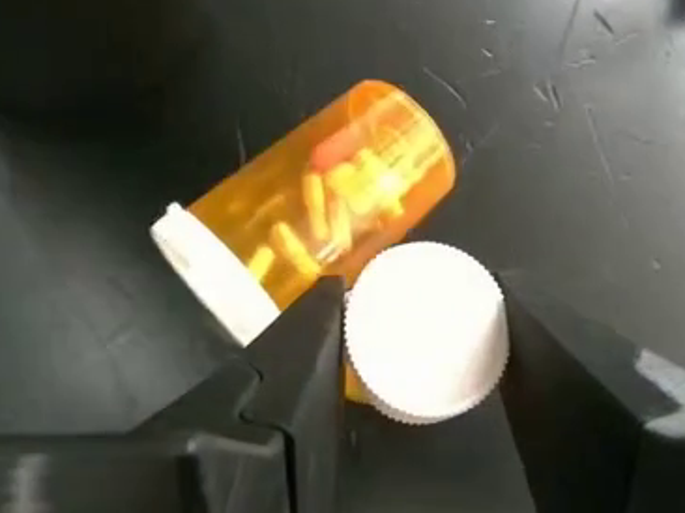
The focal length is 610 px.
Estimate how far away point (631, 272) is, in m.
0.185
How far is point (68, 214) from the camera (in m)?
0.170
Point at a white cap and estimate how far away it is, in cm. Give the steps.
Pixel: (423, 317)
Opposite edges: (412, 245), (441, 420)
Size in pixels = sqrt((441 - 412)^2 + (420 - 245)^2) = 177 px
True size ≈ 2.4 cm
Distance = focal length * true size / size in pixels = 610 * 2.4 / 177 = 8.3 cm
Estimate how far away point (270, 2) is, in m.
0.207
